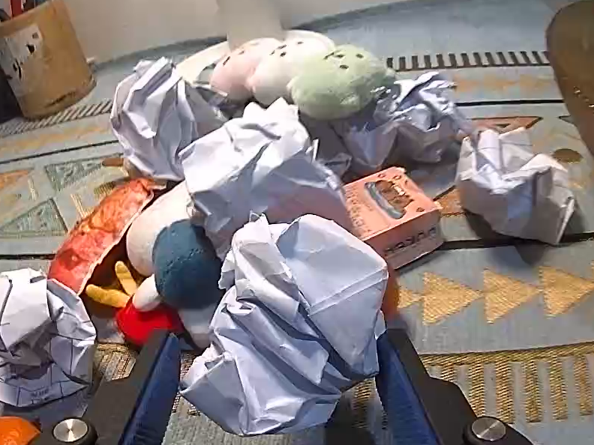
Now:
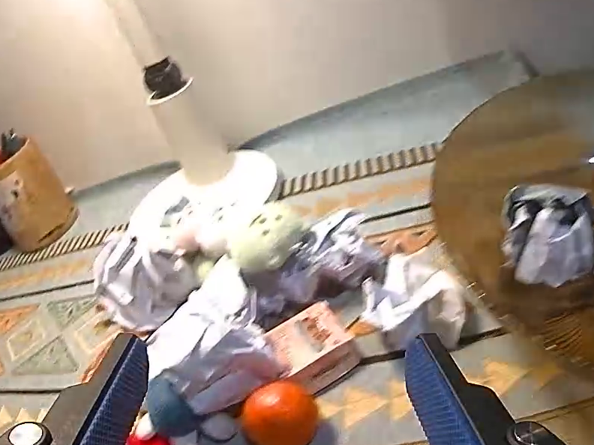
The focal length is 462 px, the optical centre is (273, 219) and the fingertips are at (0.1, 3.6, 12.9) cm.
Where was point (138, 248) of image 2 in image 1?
[175, 72]
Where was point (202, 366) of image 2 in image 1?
[252, 196]
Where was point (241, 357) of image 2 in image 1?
[309, 193]
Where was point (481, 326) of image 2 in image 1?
[585, 225]
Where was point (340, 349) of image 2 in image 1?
[425, 219]
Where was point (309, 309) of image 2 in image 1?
[381, 173]
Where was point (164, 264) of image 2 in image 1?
[201, 105]
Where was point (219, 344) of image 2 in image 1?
[280, 169]
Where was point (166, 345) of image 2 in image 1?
[202, 163]
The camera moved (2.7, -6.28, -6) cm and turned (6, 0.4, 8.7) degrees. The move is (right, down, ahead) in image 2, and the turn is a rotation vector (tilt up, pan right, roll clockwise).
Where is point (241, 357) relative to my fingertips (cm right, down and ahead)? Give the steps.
Same point in image 1: (309, 193)
Lens distortion: small
Corrected for the turn = (309, 193) rotated by (-6, -0.4, -8.7) degrees = (305, 236)
Disparity in y = 236 - 357 = -121 px
Pixels from centre = 236 - 219 = 17 px
Depth = (focal length × move down - pixels from centre × move ahead) / disparity = (462 × (-6.28) - 17 × (-6)) / (-121) = (-2901.36 - (-102)) / (-121) = -2799.36 / (-121) = 23.1 cm
Right of the camera ≈ -1.6 cm
Down from the camera ≈ 7.1 cm
From the fingertips = (right, down, depth) - fingertips = (-1.6, 7.1, 23.1) - (0.1, 3.6, 12.9) = (-1.7, 3.5, 10.2) cm
Would the fingertips close on that exact spot? no
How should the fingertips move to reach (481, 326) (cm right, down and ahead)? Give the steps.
Same point in image 1: (585, 225)
Lens distortion: too large to triangulate
Estimated depth ≈ 24.7 cm
Right of the camera ≈ 12.2 cm
Down from the camera ≈ 6.3 cm
From the fingertips = (right, down, depth) - fingertips = (12.2, 6.3, 24.7) - (0.1, 3.6, 12.9) = (12.1, 2.7, 11.8) cm
Would the fingertips close on that exact spot? no
